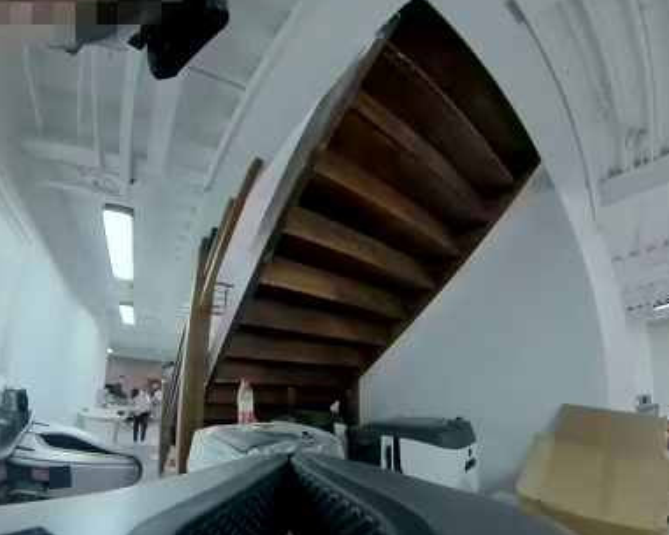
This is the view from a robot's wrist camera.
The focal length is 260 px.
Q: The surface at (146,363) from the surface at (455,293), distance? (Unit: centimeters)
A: 446.6
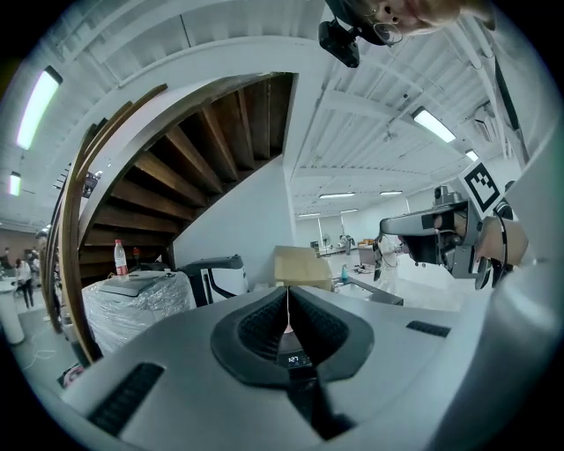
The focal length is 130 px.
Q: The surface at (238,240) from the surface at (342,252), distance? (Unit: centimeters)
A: 520.2
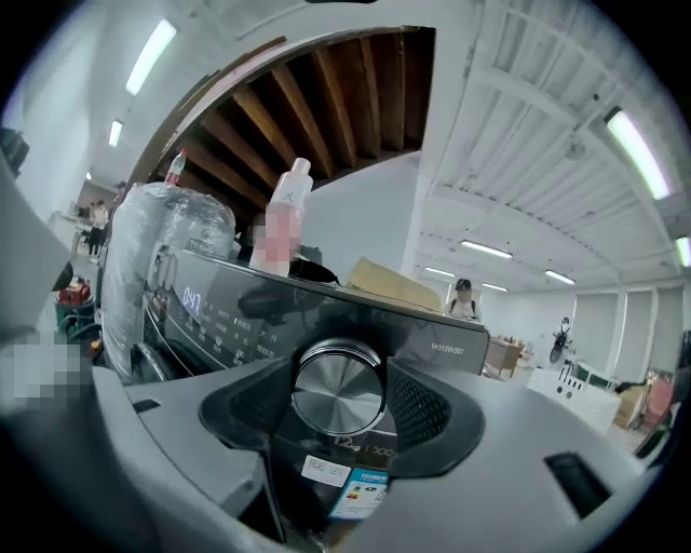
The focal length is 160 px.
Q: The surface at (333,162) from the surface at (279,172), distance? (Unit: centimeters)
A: 55.8
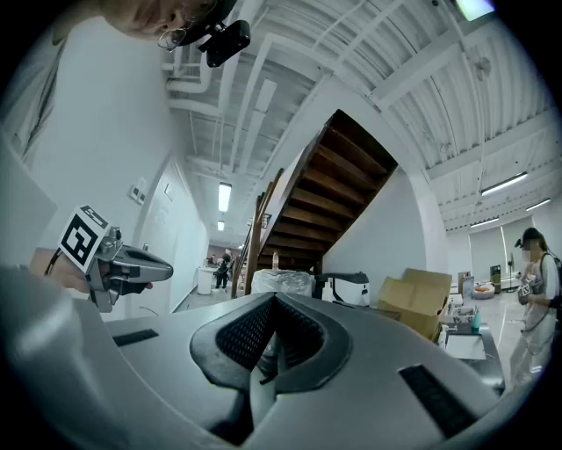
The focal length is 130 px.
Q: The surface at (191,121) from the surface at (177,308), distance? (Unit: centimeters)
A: 287.3
